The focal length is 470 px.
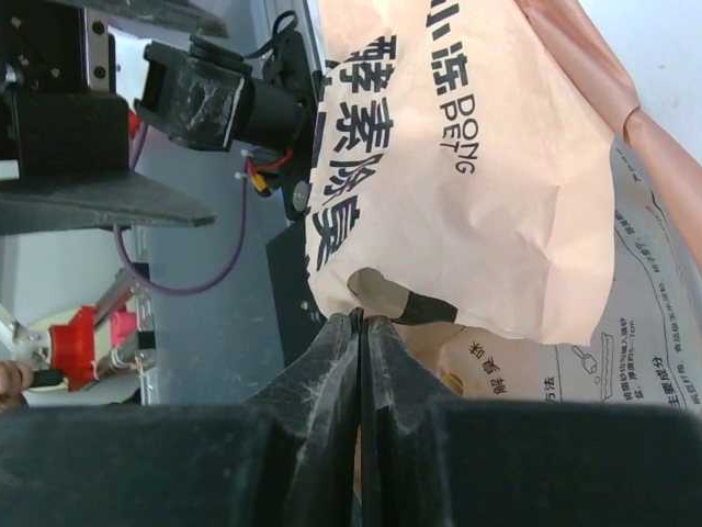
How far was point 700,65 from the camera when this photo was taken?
22.6 cm

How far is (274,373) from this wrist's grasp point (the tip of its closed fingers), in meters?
0.378

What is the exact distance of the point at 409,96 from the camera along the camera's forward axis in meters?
0.158

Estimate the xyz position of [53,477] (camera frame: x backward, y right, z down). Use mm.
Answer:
(-31, -19, 14)

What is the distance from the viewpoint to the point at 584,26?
130mm

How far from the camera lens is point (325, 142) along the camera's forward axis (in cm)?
17.7

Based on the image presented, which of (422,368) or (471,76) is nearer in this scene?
(422,368)

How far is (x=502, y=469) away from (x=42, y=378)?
1.158 m

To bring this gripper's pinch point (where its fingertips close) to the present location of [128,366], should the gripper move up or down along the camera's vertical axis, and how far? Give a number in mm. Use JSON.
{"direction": "down", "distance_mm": 160}

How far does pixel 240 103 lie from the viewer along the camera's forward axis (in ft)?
1.372

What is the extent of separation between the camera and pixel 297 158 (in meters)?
0.480

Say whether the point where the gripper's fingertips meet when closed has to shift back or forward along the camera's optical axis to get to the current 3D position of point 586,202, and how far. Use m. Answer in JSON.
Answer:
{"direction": "back", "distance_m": 0.030}

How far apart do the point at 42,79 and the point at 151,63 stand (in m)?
0.193

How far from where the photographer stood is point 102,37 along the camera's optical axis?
0.743 ft

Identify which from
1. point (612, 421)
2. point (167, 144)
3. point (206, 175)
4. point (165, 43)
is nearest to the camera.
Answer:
point (612, 421)

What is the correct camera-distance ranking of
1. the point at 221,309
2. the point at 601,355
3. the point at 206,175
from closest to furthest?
1. the point at 601,355
2. the point at 221,309
3. the point at 206,175

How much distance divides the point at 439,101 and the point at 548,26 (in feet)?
0.121

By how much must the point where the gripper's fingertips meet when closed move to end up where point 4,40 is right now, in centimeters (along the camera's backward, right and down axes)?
(-5.1, -14.7, -11.1)

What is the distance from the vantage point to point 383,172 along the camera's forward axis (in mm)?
153

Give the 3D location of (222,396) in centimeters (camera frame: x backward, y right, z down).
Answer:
(-59.3, -16.0, 16.5)

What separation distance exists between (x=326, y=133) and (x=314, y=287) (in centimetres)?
6.0

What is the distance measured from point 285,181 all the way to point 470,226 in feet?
1.274

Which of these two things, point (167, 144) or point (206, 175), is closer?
point (206, 175)

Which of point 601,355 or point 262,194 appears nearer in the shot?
point 601,355

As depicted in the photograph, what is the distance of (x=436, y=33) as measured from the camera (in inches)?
6.02

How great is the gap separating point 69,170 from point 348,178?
0.154 metres

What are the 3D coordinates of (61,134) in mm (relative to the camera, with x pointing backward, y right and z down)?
(-225, -136, -61)
